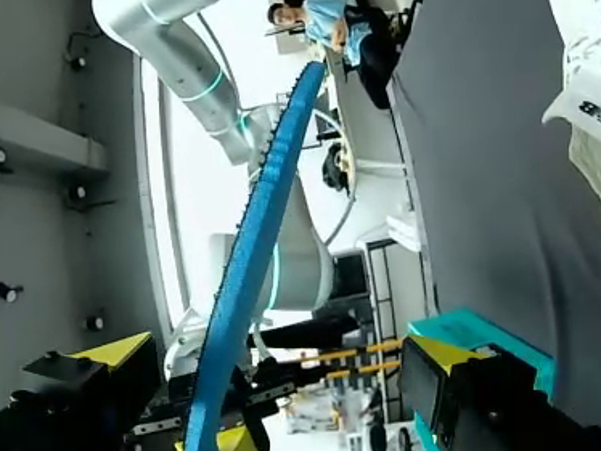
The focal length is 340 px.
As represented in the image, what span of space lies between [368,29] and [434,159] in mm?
1631

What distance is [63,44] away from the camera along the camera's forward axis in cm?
251.3

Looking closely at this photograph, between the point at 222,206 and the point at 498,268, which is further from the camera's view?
the point at 222,206

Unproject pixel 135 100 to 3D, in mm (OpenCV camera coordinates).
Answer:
(-1668, -1272, 2999)

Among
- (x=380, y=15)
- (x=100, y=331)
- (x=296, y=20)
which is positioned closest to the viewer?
(x=380, y=15)

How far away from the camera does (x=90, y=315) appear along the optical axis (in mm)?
2775

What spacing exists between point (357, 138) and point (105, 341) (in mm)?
3172

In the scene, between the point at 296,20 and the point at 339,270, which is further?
the point at 339,270

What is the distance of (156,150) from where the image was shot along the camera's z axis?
10.097 feet

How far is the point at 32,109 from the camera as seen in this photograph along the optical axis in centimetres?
215.6

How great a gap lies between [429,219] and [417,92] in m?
0.341

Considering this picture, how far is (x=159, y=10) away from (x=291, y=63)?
3233 millimetres

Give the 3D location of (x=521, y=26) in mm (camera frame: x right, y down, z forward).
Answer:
(285, -245, 306)

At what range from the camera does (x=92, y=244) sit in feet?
9.721

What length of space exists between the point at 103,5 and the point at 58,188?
9.844 feet

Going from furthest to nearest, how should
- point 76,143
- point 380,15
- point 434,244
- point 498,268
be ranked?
point 76,143
point 380,15
point 434,244
point 498,268

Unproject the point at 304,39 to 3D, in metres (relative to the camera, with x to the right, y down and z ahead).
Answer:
(0.064, -1.918, 3.133)

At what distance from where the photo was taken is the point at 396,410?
301.6cm

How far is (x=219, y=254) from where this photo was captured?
1.339 ft

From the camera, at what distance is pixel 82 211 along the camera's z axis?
9.645ft

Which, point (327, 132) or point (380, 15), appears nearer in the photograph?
point (380, 15)

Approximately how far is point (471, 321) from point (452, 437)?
64.4cm

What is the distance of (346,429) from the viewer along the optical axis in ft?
10.451
